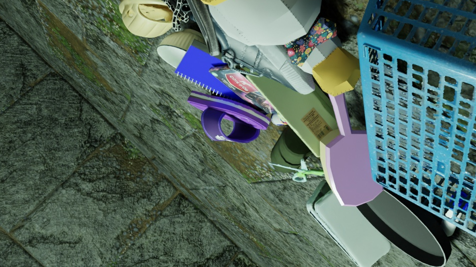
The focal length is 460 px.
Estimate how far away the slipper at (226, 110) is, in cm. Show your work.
Edges: (188, 102), (270, 120)
Real size across the line of sight ~ 18.1 cm
Size in pixels = sqrt((270 - 188)**2 + (120 - 102)**2) = 84 px
Distance = focal length * real size / size in pixels = 460 * 18.1 / 84 = 99.1 cm
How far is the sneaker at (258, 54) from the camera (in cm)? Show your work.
Edges: (216, 32), (313, 81)
Real size across the line of sight ~ 16.4 cm
Size in pixels = sqrt((313 - 216)**2 + (81 - 32)**2) = 109 px
Distance = focal length * real size / size in pixels = 460 * 16.4 / 109 = 69.2 cm
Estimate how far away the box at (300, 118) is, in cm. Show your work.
Edges: (246, 76), (319, 156)
Real size across the line of sight ~ 18.7 cm
Size in pixels = sqrt((319 - 246)**2 + (156 - 76)**2) = 108 px
Distance = focal length * real size / size in pixels = 460 * 18.7 / 108 = 79.6 cm
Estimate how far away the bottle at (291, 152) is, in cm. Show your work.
Edges: (273, 166), (301, 140)
Real size across the line of sight ~ 8.3 cm
Size in pixels = sqrt((301 - 273)**2 + (166 - 140)**2) = 38 px
Distance = focal length * real size / size in pixels = 460 * 8.3 / 38 = 100.5 cm
